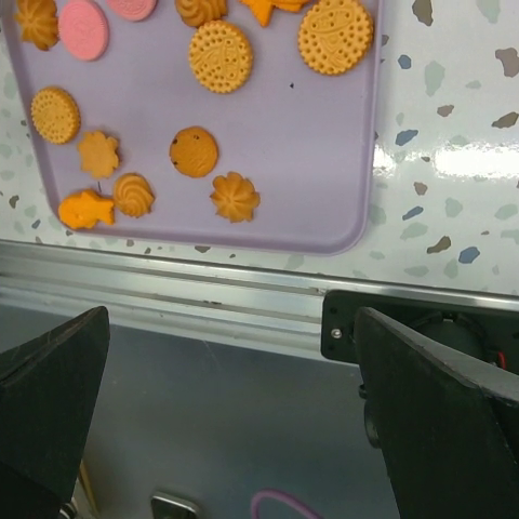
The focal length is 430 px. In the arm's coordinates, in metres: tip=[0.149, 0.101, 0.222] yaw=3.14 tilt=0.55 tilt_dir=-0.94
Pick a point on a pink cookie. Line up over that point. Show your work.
Pink cookie: pixel (82, 24)
Spot straight below the gripper: (327, 179)
Gap right in the picture: about -0.200 m
Gap up in the picture: about 0.111 m
Picture right, in the arm's axes = (cos(yaw), sin(yaw)) = (cos(3.14), sin(3.14)) = (-1.000, 0.002)
Picture up, in the arm's axes = (-sin(yaw), cos(yaw)) = (-0.002, -1.000)
Move = gap right * picture right + gap up * picture up = -0.200 * (-1.000, 0.002) + 0.111 * (-0.002, -1.000) = (0.200, -0.111) m
Target = tip + move = (0.149, 0.101) + (0.200, -0.111) = (0.349, -0.010) m
Distance to move = sqrt(0.200^2 + (-0.111)^2) = 0.229 m
Lined up before the move (within 0.02 m)? 0.229 >= 0.02, so no
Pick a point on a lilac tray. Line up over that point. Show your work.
Lilac tray: pixel (294, 130)
Spot straight below the gripper: (327, 179)
Gap right in the picture: about -0.028 m
Gap up in the picture: about 0.036 m
Picture right, in the arm's axes = (cos(yaw), sin(yaw)) = (cos(3.14), sin(3.14)) = (-1.000, 0.002)
Picture up, in the arm's axes = (-sin(yaw), cos(yaw)) = (-0.002, -1.000)
Move = gap right * picture right + gap up * picture up = -0.028 * (-1.000, 0.002) + 0.036 * (-0.002, -1.000) = (0.028, -0.036) m
Target = tip + move = (0.149, 0.101) + (0.028, -0.036) = (0.177, 0.065) m
Distance to move = sqrt(0.028^2 + (-0.036)^2) = 0.046 m
Lined up before the move (within 0.02 m)? 0.046 >= 0.02, so no
